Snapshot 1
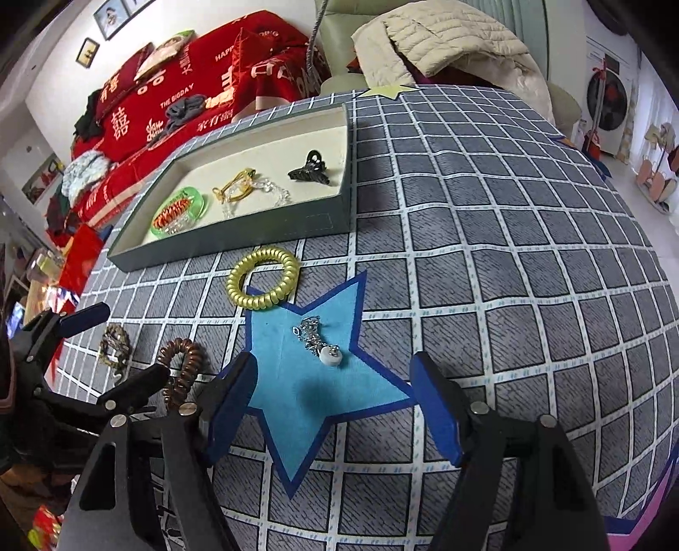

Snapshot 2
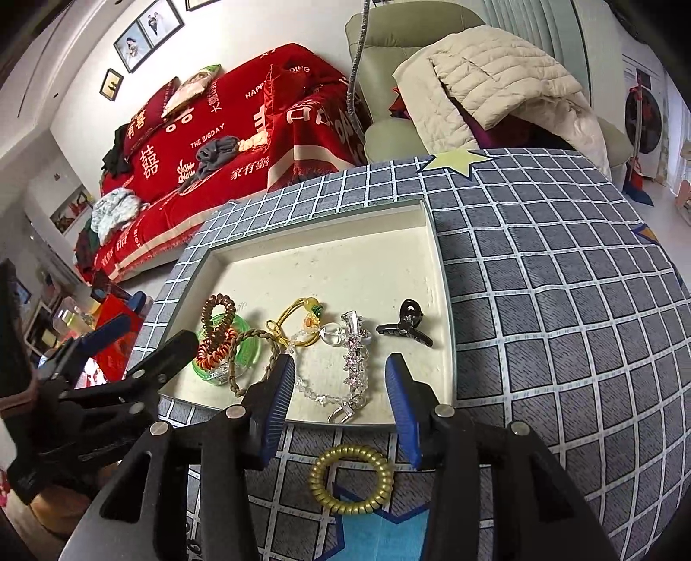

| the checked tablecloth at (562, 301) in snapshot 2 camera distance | 16.3 cm. |
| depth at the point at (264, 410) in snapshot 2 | 7.9 cm. |
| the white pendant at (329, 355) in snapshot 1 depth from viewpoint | 13.7 cm. |
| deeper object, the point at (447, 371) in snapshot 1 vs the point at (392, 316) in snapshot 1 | The point at (392, 316) in snapshot 1. |
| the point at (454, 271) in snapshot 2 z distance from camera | 22.3 cm. |
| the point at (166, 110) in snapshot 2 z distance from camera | 117.5 cm. |
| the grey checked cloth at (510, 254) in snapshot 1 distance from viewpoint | 14.8 cm. |
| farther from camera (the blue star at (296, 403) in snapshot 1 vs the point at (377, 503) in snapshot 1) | The blue star at (296, 403) in snapshot 1. |
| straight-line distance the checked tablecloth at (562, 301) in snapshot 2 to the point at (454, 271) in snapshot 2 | 10.5 cm. |
